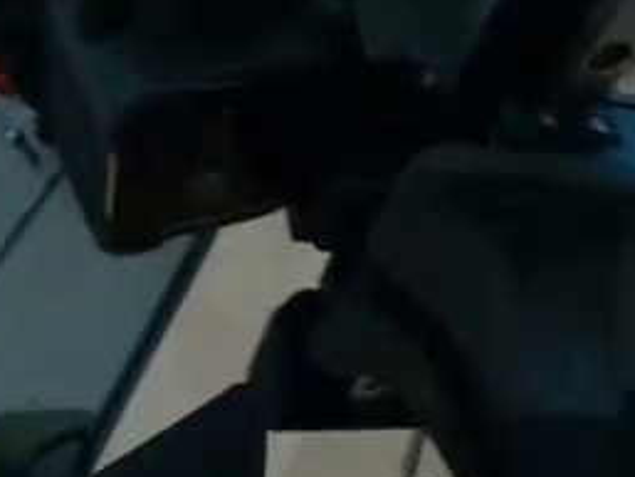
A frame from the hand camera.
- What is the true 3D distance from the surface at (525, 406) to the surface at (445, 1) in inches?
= 3.3
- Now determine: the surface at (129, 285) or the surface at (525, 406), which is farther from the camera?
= surface at (129, 285)
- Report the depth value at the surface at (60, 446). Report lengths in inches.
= 16.4
